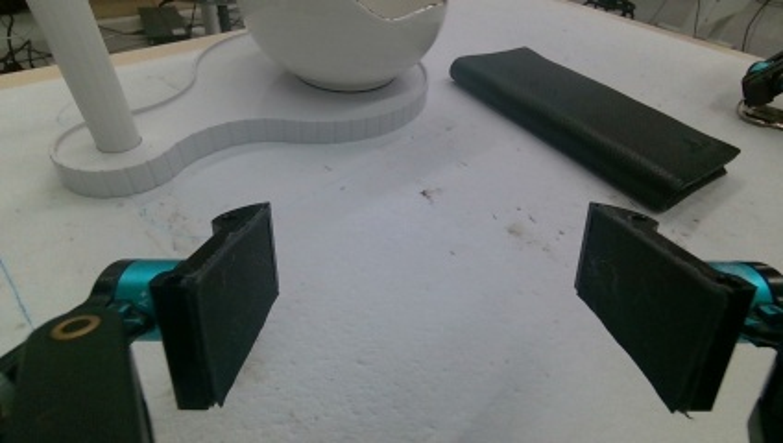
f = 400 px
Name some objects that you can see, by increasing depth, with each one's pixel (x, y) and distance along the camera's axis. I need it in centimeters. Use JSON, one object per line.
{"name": "white bowl", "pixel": [331, 45], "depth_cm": 22.8}
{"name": "black leather case", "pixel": [656, 159], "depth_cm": 23.7}
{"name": "white wavy stand", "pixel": [237, 96], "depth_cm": 25.6}

